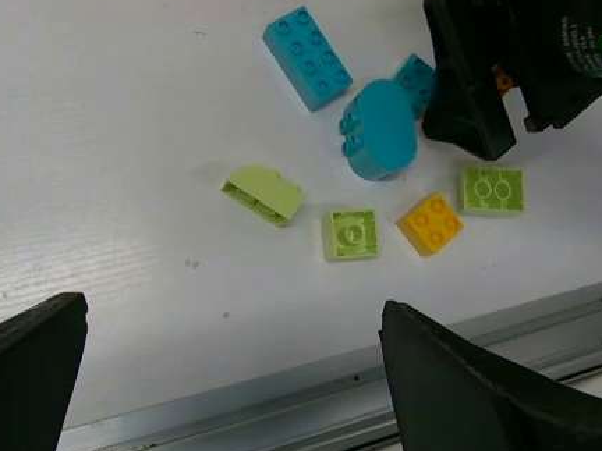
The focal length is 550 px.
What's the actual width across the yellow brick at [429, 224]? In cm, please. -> About 3.7cm
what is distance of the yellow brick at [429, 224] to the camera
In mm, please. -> About 375mm
